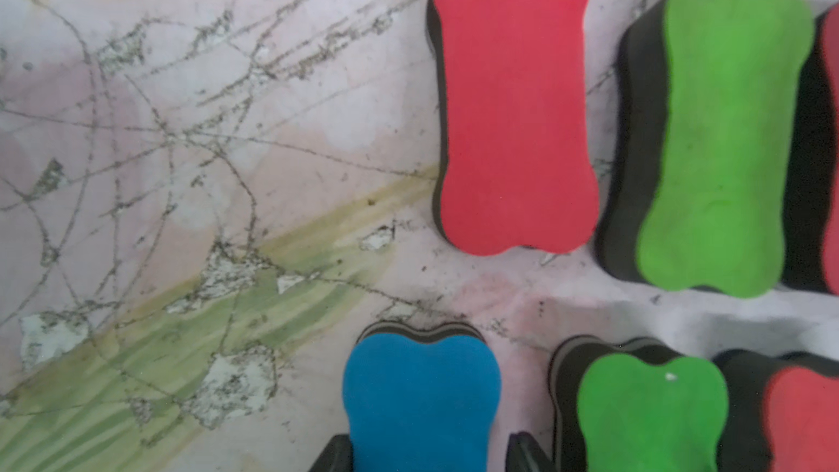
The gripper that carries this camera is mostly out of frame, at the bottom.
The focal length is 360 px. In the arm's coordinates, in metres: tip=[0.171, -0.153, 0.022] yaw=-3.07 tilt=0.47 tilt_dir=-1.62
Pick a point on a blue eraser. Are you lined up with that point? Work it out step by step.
Blue eraser: pixel (419, 439)
Where the gripper would land: (431, 455)
Gap right in the image ≈ -0.002 m
Gap up in the image ≈ 0.007 m
Image right, in the arm's axes = (cos(yaw), sin(yaw)) = (cos(-3.07), sin(-3.07)) = (-0.997, -0.072)
Image up, in the arm's axes = (-sin(yaw), cos(yaw)) = (0.072, -0.997)
Move = gap right · image right + gap up · image up = -0.002 · (-0.997, -0.072) + 0.007 · (0.072, -0.997) = (0.002, -0.007) m
Goal = tip + move = (0.171, -0.153) + (0.002, -0.007) = (0.173, -0.160) m
Distance to move = √(0.002² + (-0.007)²) = 0.007 m
Lined up (within 0.02 m)? 0.007 < 0.02, so yes
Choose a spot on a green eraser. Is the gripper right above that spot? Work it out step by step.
Green eraser: pixel (649, 439)
Where the gripper would land: (431, 455)
Gap right in the image ≈ 0.055 m
Gap up in the image ≈ 0.005 m
Image right, in the arm's axes = (cos(yaw), sin(yaw)) = (cos(-3.07), sin(-3.07)) = (-0.997, -0.072)
Image up, in the arm's axes = (-sin(yaw), cos(yaw)) = (0.072, -0.997)
Move = gap right · image right + gap up · image up = 0.055 · (-0.997, -0.072) + 0.005 · (0.072, -0.997) = (-0.054, -0.009) m
Goal = tip + move = (0.171, -0.153) + (-0.054, -0.009) = (0.117, -0.162) m
Distance to move = √((-0.054)² + (-0.009)²) = 0.055 m
Lined up (within 0.02 m)? 0.055 ≥ 0.02, so no
